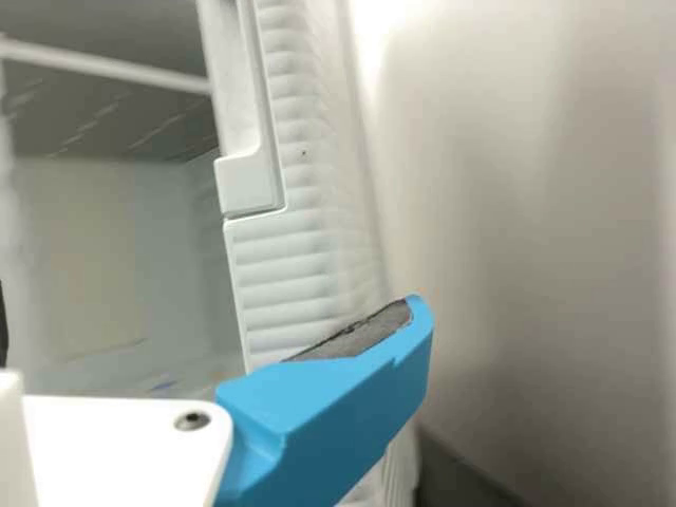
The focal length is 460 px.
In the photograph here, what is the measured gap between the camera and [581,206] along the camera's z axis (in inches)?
8.03

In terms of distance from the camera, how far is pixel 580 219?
20.5 centimetres

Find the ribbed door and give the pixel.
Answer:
(292, 254)

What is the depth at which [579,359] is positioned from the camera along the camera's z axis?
0.212 m

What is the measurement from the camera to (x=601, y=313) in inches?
7.97

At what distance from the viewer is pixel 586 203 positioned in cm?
20.2
